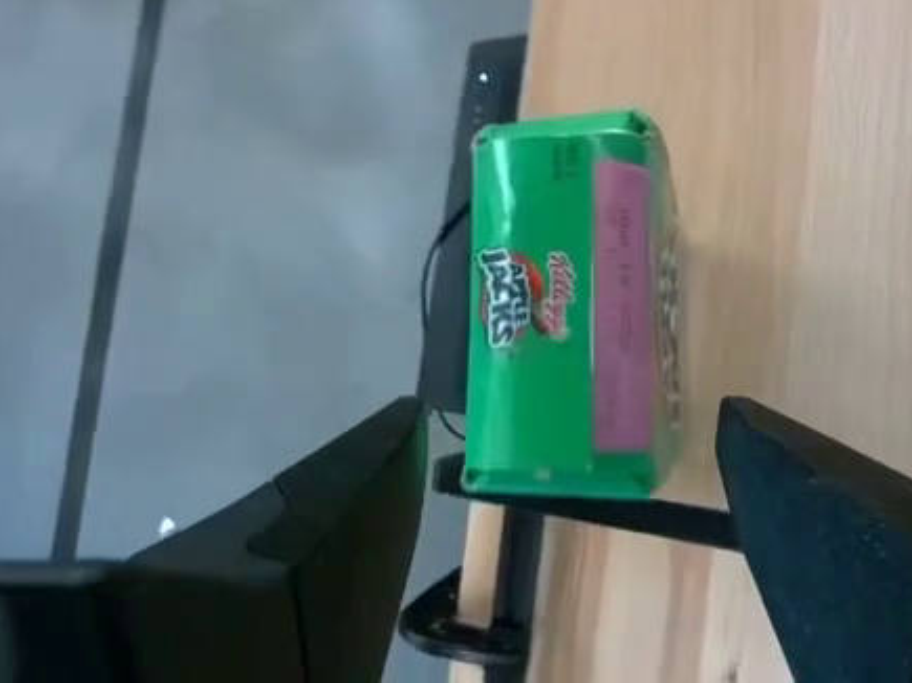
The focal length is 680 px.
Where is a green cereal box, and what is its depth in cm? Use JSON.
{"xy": [573, 292], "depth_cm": 12.5}
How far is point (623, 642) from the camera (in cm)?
37.9
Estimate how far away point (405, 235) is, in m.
1.406
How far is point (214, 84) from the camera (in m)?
1.602
